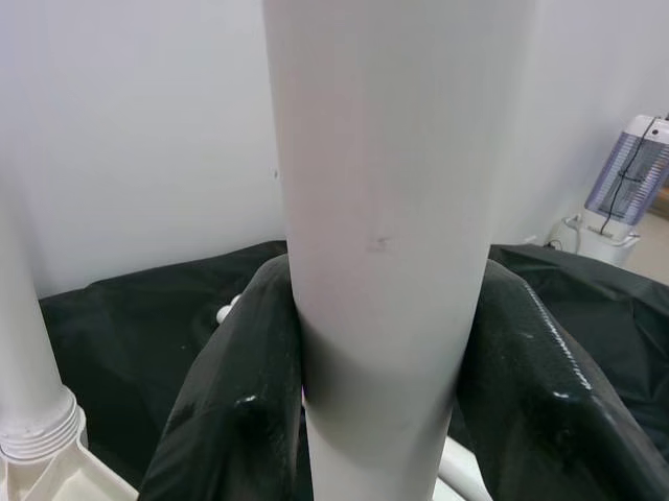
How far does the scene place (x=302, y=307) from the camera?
7.0 centimetres

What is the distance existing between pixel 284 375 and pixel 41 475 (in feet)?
1.257

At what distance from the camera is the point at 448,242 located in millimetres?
60

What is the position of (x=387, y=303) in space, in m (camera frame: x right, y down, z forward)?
(0.007, 0.008, 0.062)

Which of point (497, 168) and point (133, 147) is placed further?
point (133, 147)

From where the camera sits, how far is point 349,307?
0.211ft

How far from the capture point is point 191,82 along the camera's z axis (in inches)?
19.64

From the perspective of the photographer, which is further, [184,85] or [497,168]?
[184,85]

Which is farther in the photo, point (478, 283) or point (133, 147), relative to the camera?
point (133, 147)

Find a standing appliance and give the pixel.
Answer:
(626,189)

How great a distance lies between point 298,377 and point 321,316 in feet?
0.035

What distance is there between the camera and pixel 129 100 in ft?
1.523

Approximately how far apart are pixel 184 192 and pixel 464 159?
543mm

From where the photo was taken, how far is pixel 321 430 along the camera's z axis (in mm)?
82

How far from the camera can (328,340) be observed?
0.069 meters

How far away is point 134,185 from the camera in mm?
507

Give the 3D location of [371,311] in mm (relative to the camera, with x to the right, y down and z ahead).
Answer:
(5, 10, 63)
